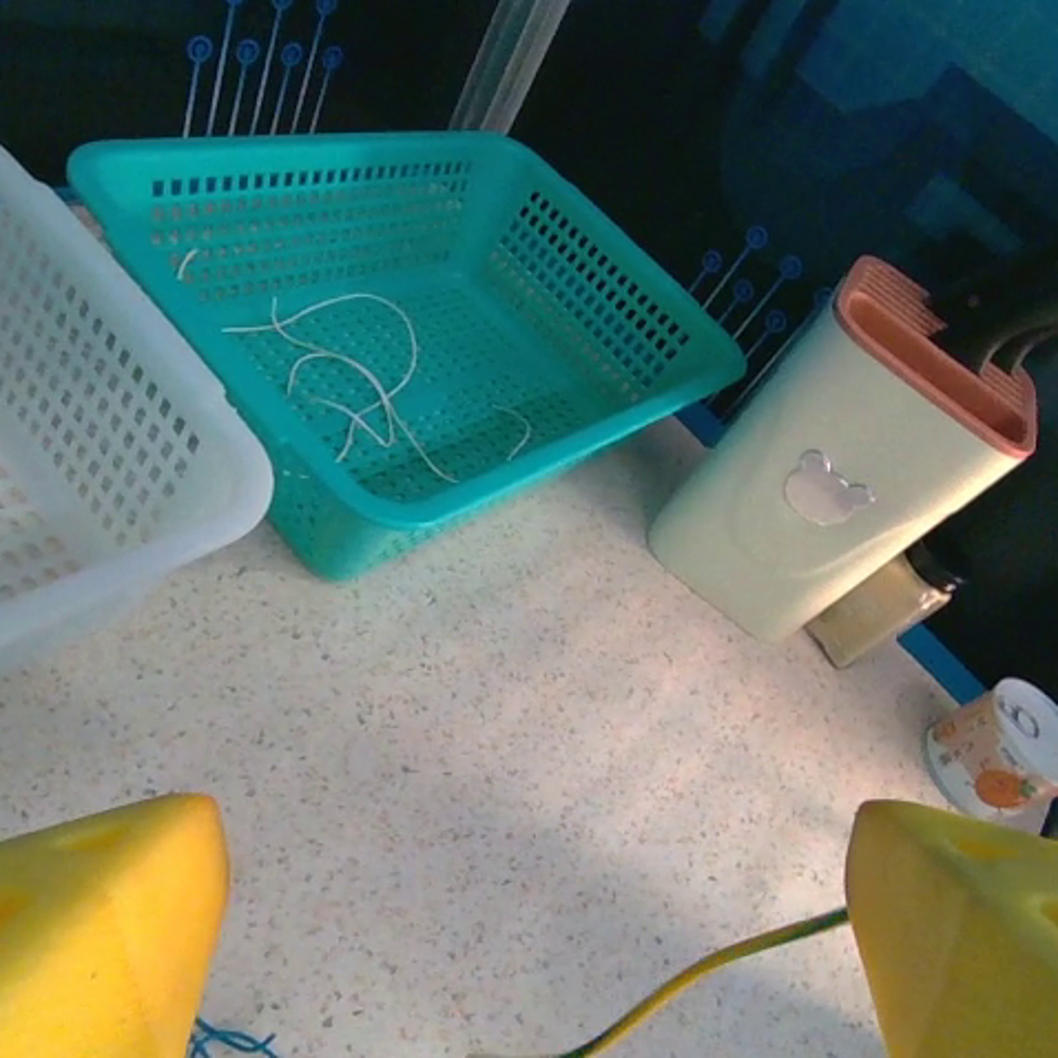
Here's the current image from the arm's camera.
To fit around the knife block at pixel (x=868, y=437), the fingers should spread 12.0 centimetres.
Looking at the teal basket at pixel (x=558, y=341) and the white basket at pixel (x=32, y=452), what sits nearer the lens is the white basket.
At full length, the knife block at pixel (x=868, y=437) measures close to 20.4 centimetres.
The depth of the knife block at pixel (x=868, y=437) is 46.0 centimetres.
